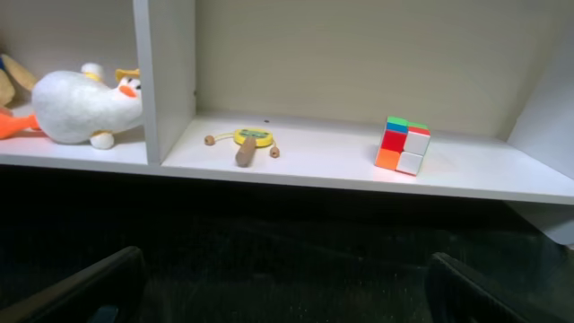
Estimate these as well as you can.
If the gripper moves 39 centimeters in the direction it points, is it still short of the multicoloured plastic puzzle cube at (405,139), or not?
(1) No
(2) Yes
(1) No
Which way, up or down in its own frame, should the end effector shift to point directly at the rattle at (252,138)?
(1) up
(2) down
(2) down
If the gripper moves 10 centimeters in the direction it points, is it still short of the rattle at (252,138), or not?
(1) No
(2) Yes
(2) Yes
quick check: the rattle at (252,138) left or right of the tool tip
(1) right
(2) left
(2) left
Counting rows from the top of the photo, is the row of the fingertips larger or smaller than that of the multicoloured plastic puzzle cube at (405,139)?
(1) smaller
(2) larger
(2) larger
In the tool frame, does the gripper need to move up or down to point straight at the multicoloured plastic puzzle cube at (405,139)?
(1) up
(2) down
(2) down
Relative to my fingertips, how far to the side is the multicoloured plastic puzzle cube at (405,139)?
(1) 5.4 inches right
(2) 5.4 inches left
(1) 5.4 inches right
